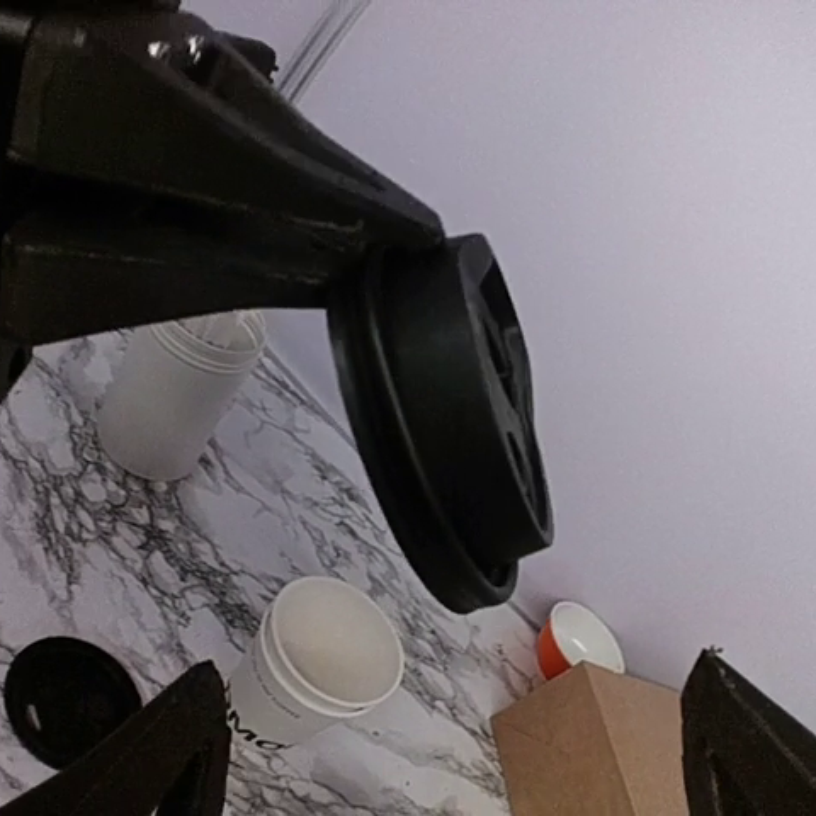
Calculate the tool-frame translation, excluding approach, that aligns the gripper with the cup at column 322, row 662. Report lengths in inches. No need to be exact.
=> The gripper should go 3 in to the left and 8 in down.
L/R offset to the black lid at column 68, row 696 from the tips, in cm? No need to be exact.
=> 24 cm to the left or so.
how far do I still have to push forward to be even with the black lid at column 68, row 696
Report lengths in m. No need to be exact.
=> Close to 0.11 m.
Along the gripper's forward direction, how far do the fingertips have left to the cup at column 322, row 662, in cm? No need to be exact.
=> The cup at column 322, row 662 is 17 cm ahead.
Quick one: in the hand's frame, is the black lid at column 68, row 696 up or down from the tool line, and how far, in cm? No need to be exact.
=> You'd move 20 cm down.
